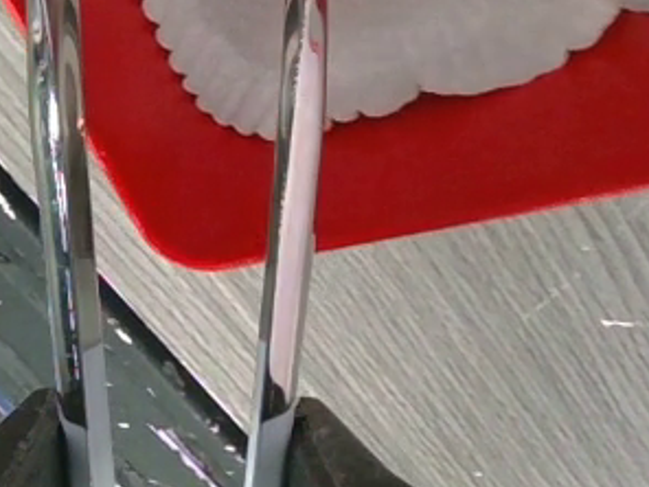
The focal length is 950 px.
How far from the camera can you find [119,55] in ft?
0.55

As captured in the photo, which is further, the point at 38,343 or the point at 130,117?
the point at 38,343

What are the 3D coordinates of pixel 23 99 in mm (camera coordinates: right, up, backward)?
(-74, 35, -225)

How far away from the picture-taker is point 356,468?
0.11 metres

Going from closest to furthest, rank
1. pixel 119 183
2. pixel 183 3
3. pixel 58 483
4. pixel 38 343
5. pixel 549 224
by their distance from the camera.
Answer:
pixel 58 483
pixel 119 183
pixel 183 3
pixel 549 224
pixel 38 343

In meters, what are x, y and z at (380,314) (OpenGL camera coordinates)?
(0.014, -0.019, -0.255)

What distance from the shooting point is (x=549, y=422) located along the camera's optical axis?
273 millimetres

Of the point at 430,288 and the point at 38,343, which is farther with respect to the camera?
the point at 38,343

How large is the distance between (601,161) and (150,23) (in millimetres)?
87

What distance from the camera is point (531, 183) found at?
0.506ft

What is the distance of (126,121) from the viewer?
0.540ft

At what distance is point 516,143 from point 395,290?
9.1 centimetres

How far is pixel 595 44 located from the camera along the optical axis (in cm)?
17.9

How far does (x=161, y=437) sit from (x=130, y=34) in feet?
0.54

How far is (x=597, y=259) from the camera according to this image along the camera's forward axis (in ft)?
0.77

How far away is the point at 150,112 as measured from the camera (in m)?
0.17

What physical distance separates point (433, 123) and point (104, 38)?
0.06m
